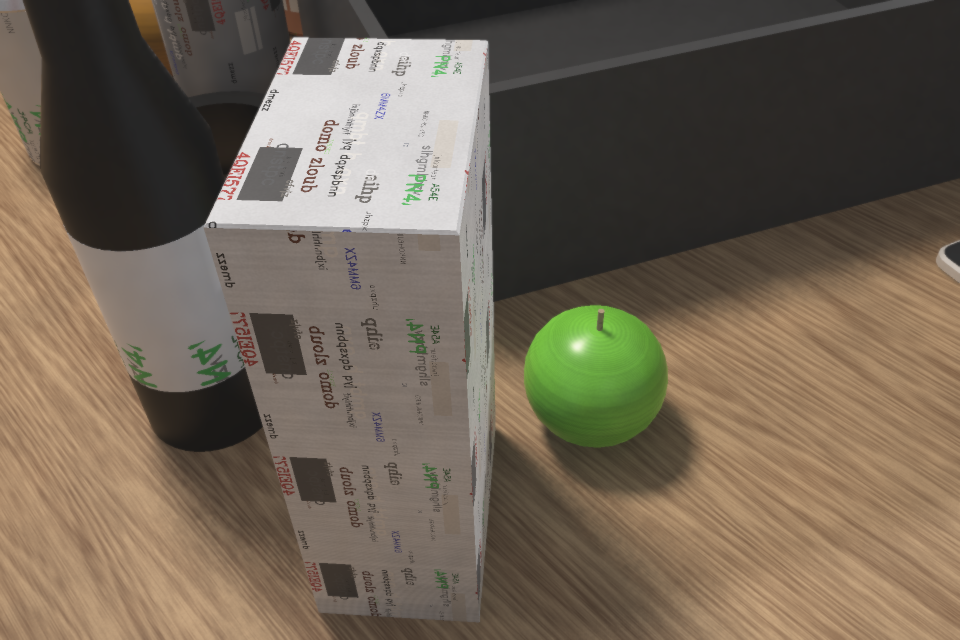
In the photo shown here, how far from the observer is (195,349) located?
14.16 inches

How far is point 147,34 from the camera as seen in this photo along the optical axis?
590 mm

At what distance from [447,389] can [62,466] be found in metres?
0.233

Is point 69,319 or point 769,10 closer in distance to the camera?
point 69,319

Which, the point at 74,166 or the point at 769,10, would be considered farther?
the point at 769,10

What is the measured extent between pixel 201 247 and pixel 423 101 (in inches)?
4.89

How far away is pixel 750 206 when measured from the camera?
0.486 meters

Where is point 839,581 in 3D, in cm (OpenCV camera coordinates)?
(13.8, 10.0, 34.9)

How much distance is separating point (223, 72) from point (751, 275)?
12.65 inches

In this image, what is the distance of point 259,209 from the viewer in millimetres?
219

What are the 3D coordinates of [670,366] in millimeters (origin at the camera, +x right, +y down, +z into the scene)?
(90, 22, 431)

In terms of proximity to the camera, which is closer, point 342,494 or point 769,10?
point 342,494

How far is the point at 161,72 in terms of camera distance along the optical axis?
307 millimetres

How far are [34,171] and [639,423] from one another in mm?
410

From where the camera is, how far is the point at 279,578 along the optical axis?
1.168 ft

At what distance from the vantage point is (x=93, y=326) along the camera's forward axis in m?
0.460

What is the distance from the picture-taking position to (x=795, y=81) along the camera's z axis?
1.436ft
